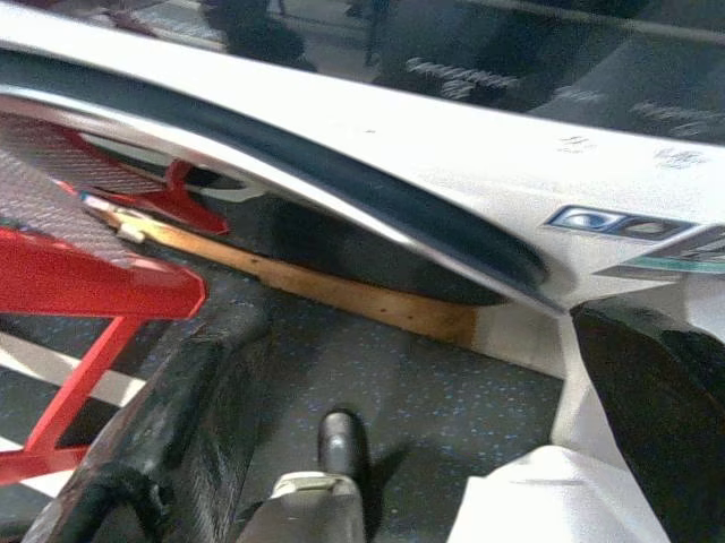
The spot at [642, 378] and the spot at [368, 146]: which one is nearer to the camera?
spot at [642, 378]
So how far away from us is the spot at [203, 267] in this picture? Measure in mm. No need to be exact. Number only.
693
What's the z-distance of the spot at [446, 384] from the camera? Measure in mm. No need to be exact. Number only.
639
